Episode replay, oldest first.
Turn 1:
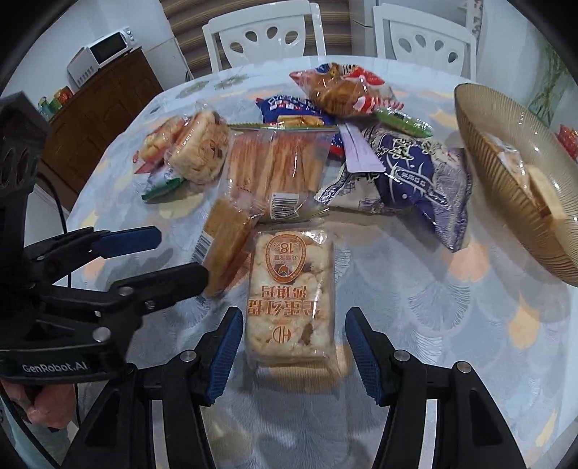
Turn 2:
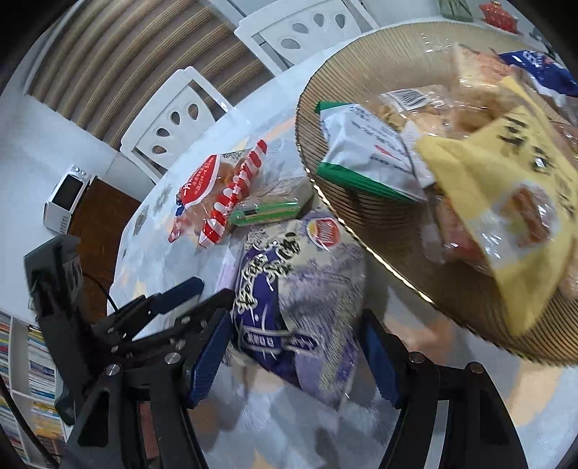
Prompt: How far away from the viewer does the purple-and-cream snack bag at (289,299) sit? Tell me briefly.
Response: Around 0.103 m.

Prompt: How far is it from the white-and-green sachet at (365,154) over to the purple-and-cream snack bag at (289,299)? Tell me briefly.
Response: Estimated: 0.077 m.

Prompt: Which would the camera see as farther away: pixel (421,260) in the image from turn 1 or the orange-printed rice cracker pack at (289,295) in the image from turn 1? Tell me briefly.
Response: Farther: pixel (421,260) in the image from turn 1

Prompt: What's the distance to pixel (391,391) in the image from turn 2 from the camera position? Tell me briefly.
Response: Depth: 0.058 m.

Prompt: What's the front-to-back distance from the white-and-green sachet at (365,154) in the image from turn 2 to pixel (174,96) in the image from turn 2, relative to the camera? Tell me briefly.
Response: 0.370 m behind.

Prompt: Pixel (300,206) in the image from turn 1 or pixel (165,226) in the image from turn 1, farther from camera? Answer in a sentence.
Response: Pixel (165,226) in the image from turn 1 is further away.

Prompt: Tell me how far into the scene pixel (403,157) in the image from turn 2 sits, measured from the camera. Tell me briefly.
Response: About 0.097 m from the camera.

